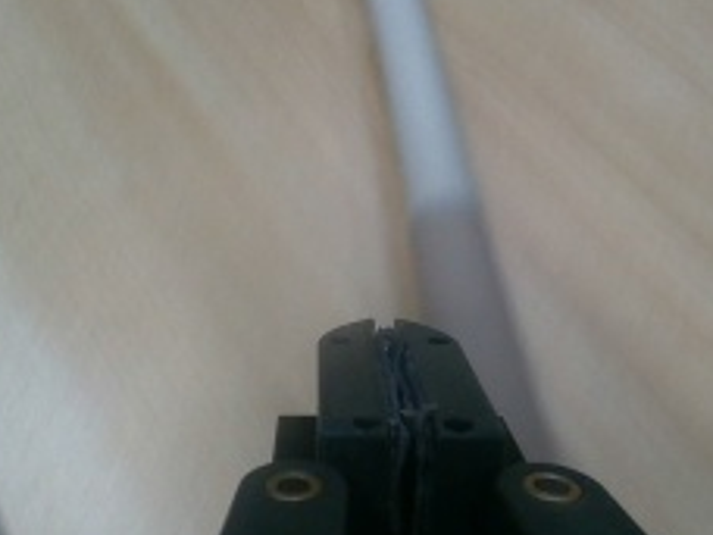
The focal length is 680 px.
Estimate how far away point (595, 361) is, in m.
0.14
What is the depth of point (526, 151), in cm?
15.8
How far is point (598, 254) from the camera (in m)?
0.14
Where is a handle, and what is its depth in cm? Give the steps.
Position in the image: (420, 117)
Edges: (412, 230), (481, 210)
Span in the image = √((481 − 412)² + (230 − 210)²) = 72 px
True span ≈ 1.6 cm
Distance = focal length × true span / span in the image = 680 × 1.6 / 72 = 15.1 cm
